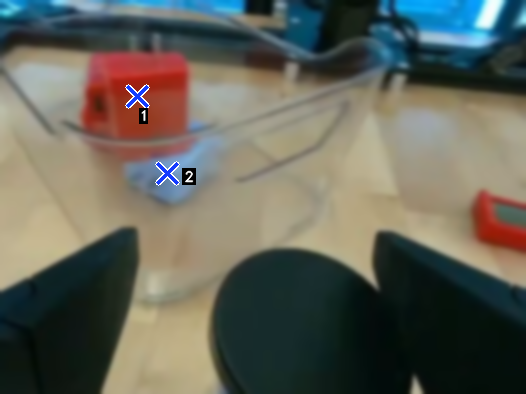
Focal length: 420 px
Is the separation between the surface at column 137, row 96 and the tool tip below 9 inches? yes
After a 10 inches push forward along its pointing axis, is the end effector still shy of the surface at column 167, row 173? no
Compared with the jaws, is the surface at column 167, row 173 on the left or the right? left
